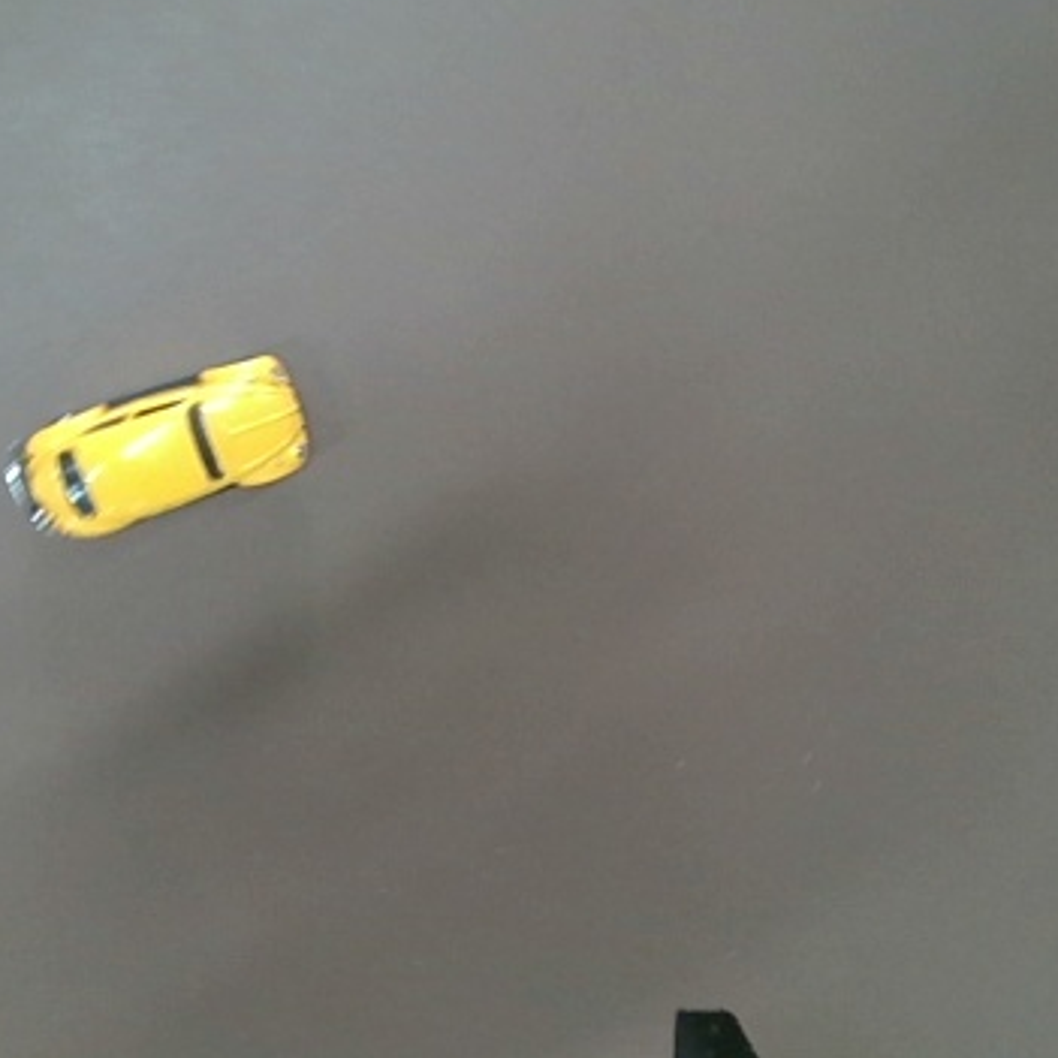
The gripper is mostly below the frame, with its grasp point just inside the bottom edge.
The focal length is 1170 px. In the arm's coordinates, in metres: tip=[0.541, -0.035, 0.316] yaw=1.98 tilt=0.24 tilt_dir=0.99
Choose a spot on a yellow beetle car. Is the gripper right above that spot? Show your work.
Yellow beetle car: at (140, 456)
Where the gripper would land: (271, 522)
Gap right in the picture: about -0.048 m
Gap up in the picture: about 0.034 m
Picture right, in the arm's axes = (cos(yaw), sin(yaw)) = (cos(1.98), sin(1.98)) = (-0.398, 0.917)
Picture up, in the arm's axes = (-sin(yaw), cos(yaw)) = (-0.917, -0.398)
Move = gap right * picture right + gap up * picture up = -0.048 * (-0.398, 0.917) + 0.034 * (-0.917, -0.398) = (-0.012, -0.058) m
Goal = tip + move = (0.541, -0.035) + (-0.012, -0.058) = (0.529, -0.093) m
Length of the move = sqrt((-0.012)^2 + (-0.058)^2) = 0.059 m
Lined up (within 0.02 m)? 0.059 >= 0.02, so no
